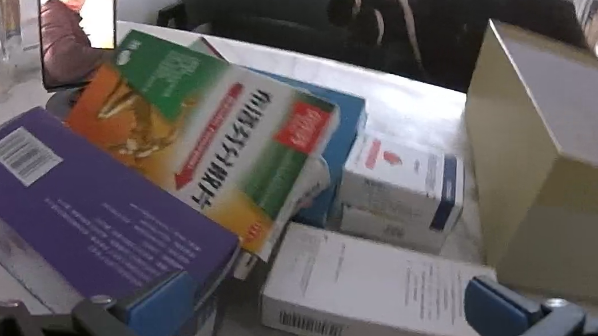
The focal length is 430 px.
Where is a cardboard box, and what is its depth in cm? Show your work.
Position in the image: (394, 180)
Edges: (343, 176), (461, 208)
Size in the image = sqrt((461 - 343)^2 + (208 - 176)^2) = 122 px
Real size: about 8.3 cm
Distance = focal length * real size / size in the image = 430 * 8.3 / 122 = 29.3 cm
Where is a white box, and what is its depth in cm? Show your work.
Position in the image: (362, 223)
Edges: (341, 218), (443, 242)
Size in the image = sqrt((443 - 341)^2 + (242 - 218)^2) = 105 px
Real size: about 7.6 cm
Distance = focal length * real size / size in the image = 430 * 7.6 / 105 = 31.1 cm
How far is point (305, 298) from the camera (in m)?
0.22
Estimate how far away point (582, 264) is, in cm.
25.7
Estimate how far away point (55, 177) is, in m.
0.17
